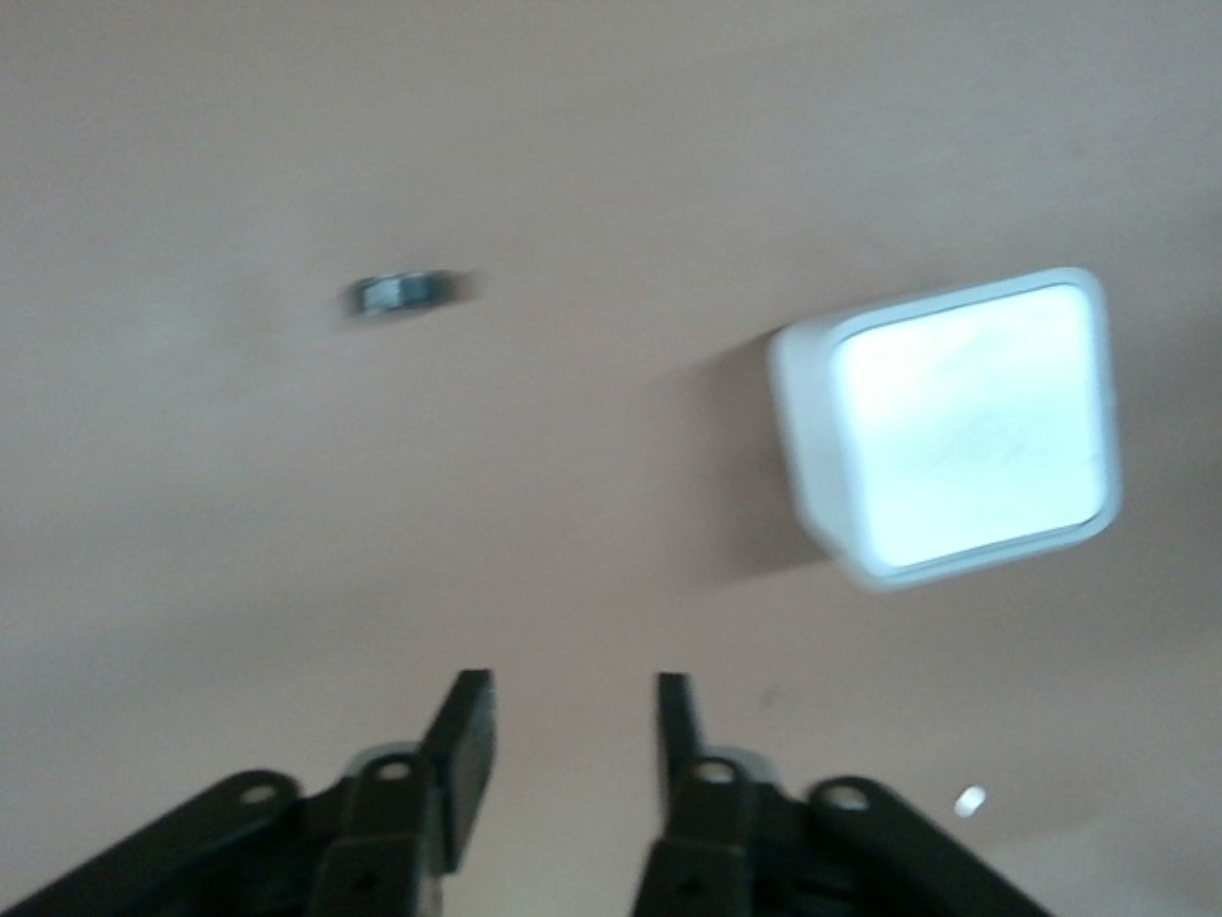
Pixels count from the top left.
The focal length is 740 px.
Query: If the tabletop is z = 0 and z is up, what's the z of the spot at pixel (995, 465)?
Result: 12 centimetres.
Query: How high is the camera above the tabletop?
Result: 49 centimetres.
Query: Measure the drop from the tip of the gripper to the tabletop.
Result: 34 centimetres.
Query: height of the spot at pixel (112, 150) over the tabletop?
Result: 0 centimetres.
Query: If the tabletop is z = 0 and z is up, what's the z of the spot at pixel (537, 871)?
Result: 0 centimetres.
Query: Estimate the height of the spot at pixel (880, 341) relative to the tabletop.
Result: 12 centimetres.
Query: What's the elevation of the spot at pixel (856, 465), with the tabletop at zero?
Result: 12 centimetres.
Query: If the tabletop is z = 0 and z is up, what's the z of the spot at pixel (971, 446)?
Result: 12 centimetres.
